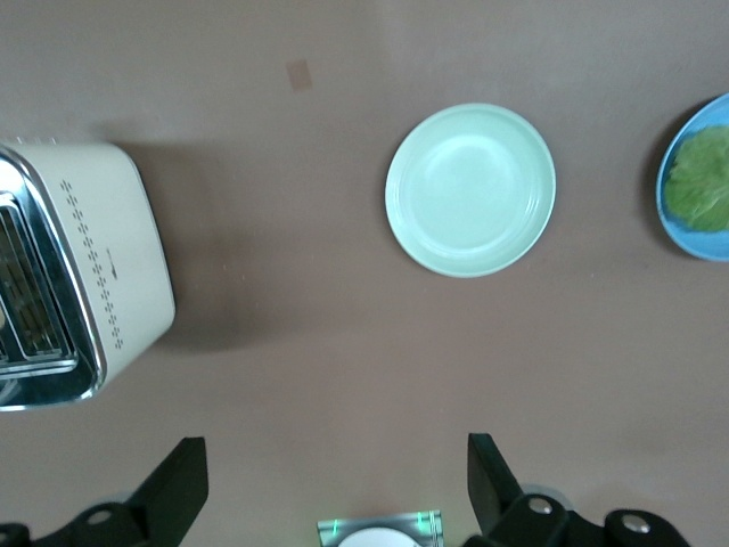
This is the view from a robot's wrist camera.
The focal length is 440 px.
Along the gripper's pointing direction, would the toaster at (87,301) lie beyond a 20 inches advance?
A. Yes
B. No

B.

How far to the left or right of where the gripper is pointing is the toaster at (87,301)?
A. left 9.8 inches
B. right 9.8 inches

A.

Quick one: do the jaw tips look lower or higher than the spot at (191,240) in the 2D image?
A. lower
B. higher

A.

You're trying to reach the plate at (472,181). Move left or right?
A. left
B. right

B.

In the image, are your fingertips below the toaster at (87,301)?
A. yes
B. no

A.

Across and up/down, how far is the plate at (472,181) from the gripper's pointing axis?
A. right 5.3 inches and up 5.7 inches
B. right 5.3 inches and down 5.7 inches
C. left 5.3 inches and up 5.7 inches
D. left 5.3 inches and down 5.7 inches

A.

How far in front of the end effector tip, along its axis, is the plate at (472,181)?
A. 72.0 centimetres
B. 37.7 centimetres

B.

